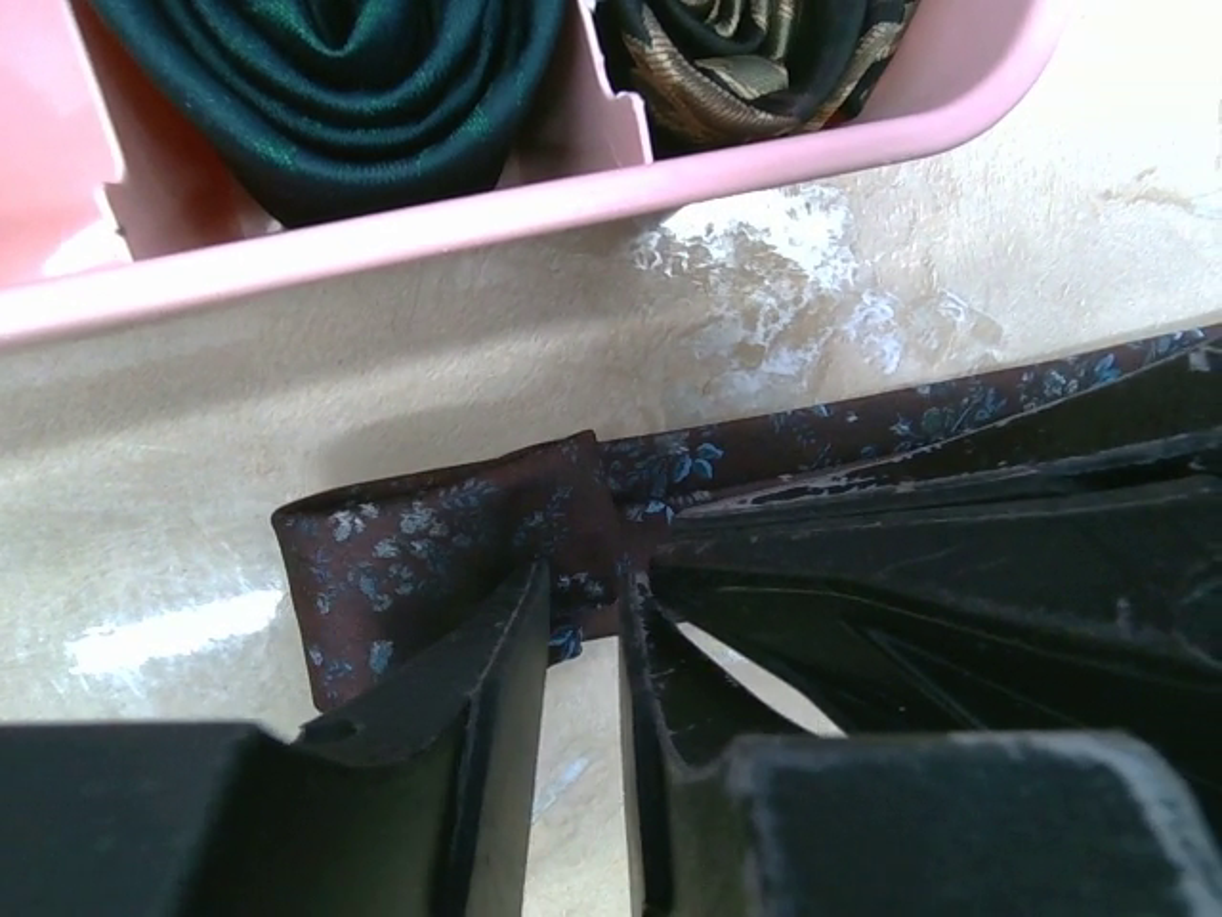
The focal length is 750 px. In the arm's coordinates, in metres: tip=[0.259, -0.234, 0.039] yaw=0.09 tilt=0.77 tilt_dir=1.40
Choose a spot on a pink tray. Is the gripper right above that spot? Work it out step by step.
Pink tray: at (125, 220)
Going straight down, the gripper lands at: (582, 587)
Offset right in the picture ≈ -0.060 m
Offset up in the picture ≈ 0.057 m
Picture right, in the arm's axes = (cos(yaw), sin(yaw)) = (cos(0.09), sin(0.09)) = (0.996, 0.090)
Picture up, in the arm's axes = (-sin(yaw), cos(yaw)) = (-0.090, 0.996)
Move = offset right * picture right + offset up * picture up = -0.060 * (0.996, 0.090) + 0.057 * (-0.090, 0.996) = (-0.065, 0.051) m
Target = tip + move = (0.259, -0.234) + (-0.065, 0.051) = (0.194, -0.183) m
Length of the move = sqrt((-0.065)^2 + 0.051^2) = 0.083 m
Lined up (within 0.02 m)? 0.083 >= 0.02, so no
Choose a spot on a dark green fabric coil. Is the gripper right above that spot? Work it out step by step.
Dark green fabric coil: at (340, 106)
Going straight down, the gripper lands at: (582, 587)
Offset right in the picture ≈ -0.040 m
Offset up in the picture ≈ 0.073 m
Picture right, in the arm's axes = (cos(yaw), sin(yaw)) = (cos(0.09), sin(0.09)) = (0.996, 0.090)
Picture up, in the arm's axes = (-sin(yaw), cos(yaw)) = (-0.090, 0.996)
Move = offset right * picture right + offset up * picture up = -0.040 * (0.996, 0.090) + 0.073 * (-0.090, 0.996) = (-0.046, 0.069) m
Target = tip + move = (0.259, -0.234) + (-0.046, 0.069) = (0.213, -0.165) m
Length of the move = sqrt((-0.046)^2 + 0.069^2) = 0.083 m
Lined up (within 0.02 m)? 0.083 >= 0.02, so no
